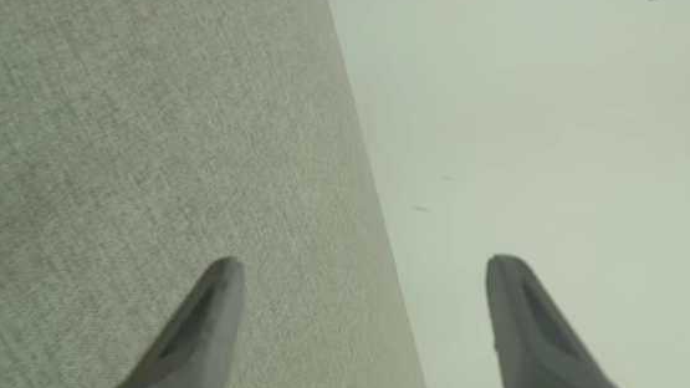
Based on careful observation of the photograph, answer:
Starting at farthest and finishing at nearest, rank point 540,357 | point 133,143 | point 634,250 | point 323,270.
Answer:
1. point 634,250
2. point 323,270
3. point 133,143
4. point 540,357

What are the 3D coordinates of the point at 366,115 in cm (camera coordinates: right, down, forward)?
(2.3, -8.2, 65.7)

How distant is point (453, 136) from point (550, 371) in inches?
23.16

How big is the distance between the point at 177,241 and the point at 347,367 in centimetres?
16.6

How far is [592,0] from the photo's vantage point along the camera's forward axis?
0.578 meters

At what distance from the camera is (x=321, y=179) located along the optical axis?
33.9 cm

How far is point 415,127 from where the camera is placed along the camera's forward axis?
0.660m

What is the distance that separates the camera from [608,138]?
2.066 feet

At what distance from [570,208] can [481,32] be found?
0.709 ft

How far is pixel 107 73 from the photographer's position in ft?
0.604

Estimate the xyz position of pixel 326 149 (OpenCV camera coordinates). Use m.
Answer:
(-0.011, -0.025, 0.357)

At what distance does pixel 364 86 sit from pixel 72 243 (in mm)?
504

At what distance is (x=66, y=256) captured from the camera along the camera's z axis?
16.0cm

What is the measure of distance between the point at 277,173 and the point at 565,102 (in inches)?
17.02

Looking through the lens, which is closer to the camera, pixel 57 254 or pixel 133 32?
pixel 57 254

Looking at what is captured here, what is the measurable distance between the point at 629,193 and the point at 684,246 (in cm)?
9.5

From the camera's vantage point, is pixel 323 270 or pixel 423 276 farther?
pixel 423 276

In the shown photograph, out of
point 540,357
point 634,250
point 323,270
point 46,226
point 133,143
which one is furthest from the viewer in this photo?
point 634,250

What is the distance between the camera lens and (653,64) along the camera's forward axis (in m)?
0.592

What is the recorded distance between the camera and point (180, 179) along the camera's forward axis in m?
0.209

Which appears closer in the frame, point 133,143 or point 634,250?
point 133,143

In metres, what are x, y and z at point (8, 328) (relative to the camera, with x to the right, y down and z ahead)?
(-0.080, 0.032, 0.142)

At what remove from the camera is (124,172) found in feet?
0.606
